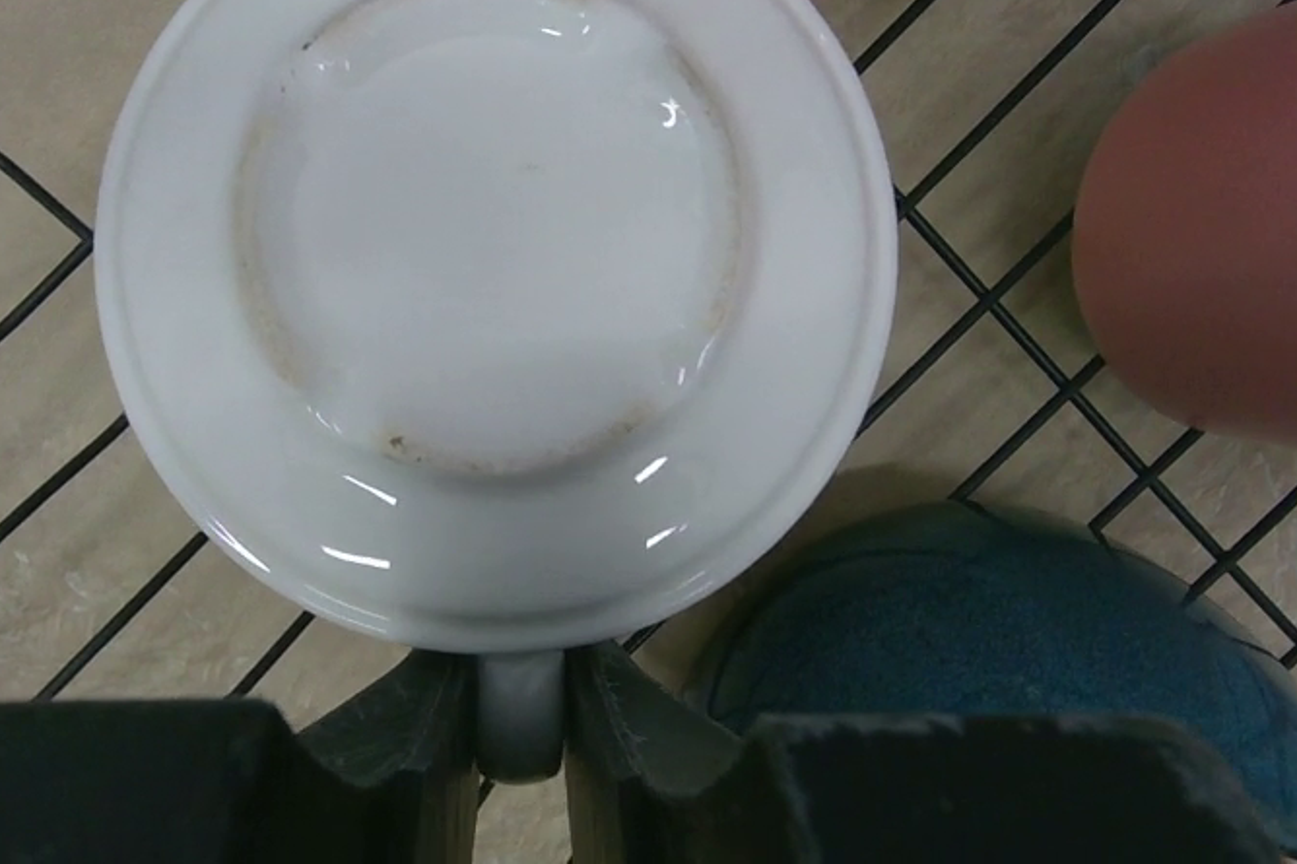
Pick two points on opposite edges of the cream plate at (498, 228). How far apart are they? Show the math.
Actual span ≈ 10.0 cm
Edges: (99, 292), (892, 292)
Apparent span = 892 - 99 = 793 px
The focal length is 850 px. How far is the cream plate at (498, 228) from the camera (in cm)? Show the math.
Distance = focal length · actual span / apparent span = 850 · 10.0 / 793 = 10.7 cm
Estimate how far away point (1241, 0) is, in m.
0.184
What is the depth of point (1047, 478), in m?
0.194
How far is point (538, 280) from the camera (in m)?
0.105
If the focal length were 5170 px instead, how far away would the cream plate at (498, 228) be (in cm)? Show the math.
Distance = focal length · actual span / apparent span = 5170 · 10.0 / 793 = 65.2 cm
